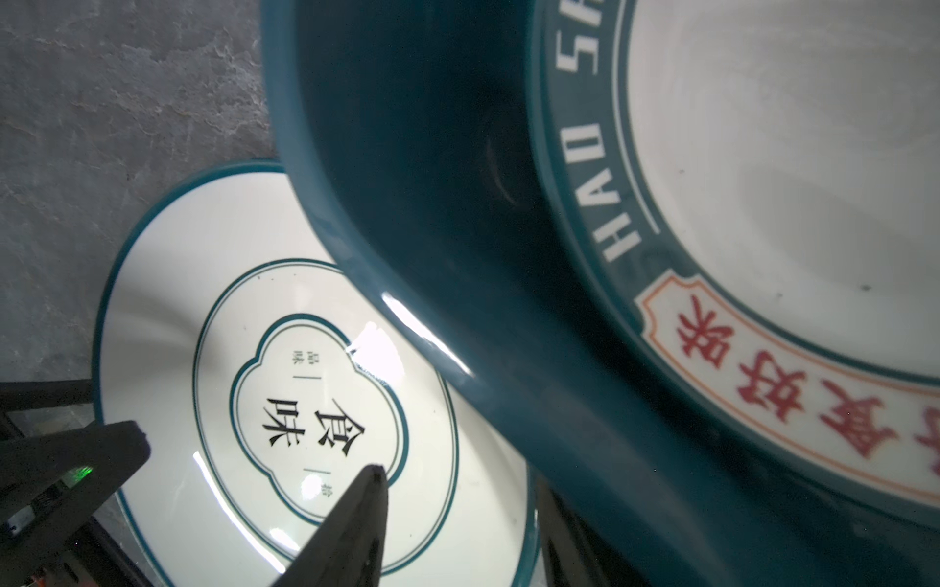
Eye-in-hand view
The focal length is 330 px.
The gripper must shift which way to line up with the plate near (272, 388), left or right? Left.
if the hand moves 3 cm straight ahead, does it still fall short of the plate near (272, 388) Yes.
